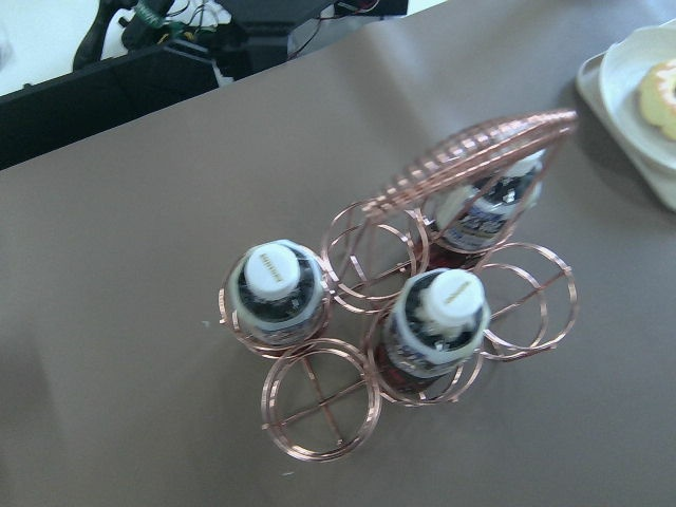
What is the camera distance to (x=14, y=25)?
0.678m

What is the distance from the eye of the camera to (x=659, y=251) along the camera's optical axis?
0.462m

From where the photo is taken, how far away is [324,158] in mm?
497

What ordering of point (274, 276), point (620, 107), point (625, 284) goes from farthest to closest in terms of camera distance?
point (620, 107) > point (625, 284) > point (274, 276)

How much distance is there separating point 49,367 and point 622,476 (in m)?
0.514

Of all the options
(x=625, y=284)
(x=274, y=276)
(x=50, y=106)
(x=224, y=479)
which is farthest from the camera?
(x=50, y=106)

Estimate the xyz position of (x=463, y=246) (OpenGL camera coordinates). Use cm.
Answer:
(10.0, 0.8, -39.4)

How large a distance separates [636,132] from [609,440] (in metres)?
0.300

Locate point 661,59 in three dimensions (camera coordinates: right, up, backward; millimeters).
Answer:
(338, 206, -511)

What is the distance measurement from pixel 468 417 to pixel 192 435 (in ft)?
0.793

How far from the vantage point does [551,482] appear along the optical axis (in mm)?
413

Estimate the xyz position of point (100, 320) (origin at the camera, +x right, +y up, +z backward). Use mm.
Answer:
(-223, -60, -460)

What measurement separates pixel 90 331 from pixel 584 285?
1.516 feet

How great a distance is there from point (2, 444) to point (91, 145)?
0.295 m

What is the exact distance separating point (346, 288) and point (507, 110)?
0.251 metres

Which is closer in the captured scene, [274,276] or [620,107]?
[274,276]

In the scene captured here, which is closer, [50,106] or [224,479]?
[224,479]

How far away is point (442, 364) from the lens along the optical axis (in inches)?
12.74

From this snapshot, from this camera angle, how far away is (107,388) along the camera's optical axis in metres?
0.444

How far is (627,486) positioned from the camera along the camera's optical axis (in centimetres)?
40.9

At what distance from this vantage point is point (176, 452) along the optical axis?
0.427m

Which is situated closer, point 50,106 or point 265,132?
point 265,132

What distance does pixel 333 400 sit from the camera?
43.5cm
